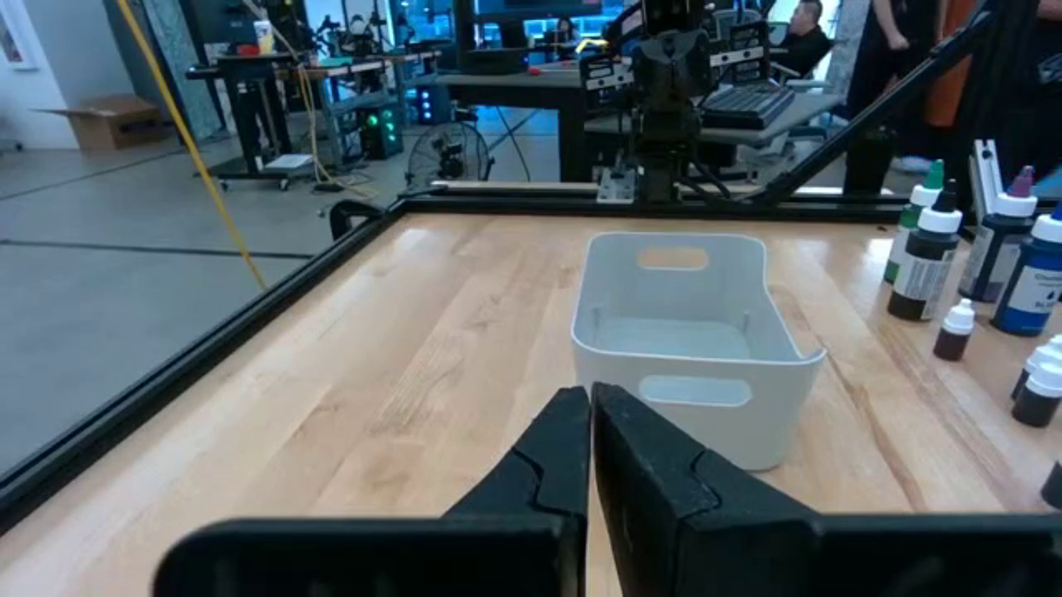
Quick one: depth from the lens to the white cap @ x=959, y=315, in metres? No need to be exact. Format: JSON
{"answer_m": 0.41}

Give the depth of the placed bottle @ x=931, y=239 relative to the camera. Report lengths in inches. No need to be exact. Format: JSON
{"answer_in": 17}

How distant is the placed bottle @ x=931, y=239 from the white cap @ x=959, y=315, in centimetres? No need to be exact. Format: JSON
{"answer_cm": 7}

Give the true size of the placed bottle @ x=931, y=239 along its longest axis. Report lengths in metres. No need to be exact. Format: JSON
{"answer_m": 0.12}

